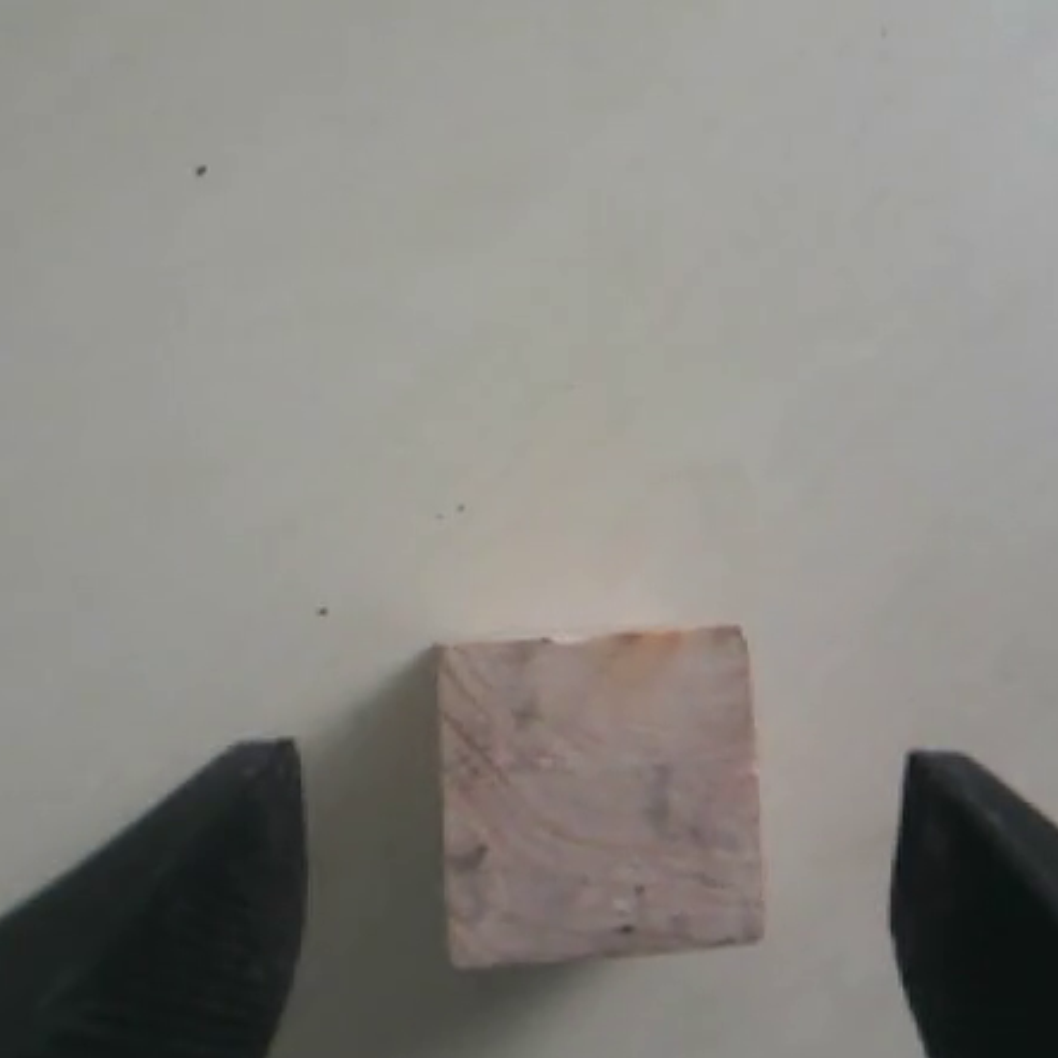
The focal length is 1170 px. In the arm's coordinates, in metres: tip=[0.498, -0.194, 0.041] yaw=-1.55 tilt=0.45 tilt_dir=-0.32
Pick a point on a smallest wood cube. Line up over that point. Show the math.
Smallest wood cube: pixel (598, 758)
Where the gripper would land: (586, 795)
Error right in the picture ≈ 0.001 m
Error up in the picture ≈ 0.004 m
Picture right, in the arm's axes = (cos(yaw), sin(yaw)) = (cos(-1.55), sin(-1.55)) = (0.021, -1.000)
Picture up, in the arm's axes = (-sin(yaw), cos(yaw)) = (1.000, 0.021)
Move = error right · picture right + error up · picture up = 0.001 · (0.021, -1.000) + 0.004 · (1.000, 0.021) = (0.004, -0.001) m
New position = tip + move = (0.498, -0.194) + (0.004, -0.001) = (0.502, -0.195) m
Distance to move = √(0.004² + (-0.001)²) = 0.004 m
Lined up before moving (within 0.02 m)? 0.004 < 0.02, so yes
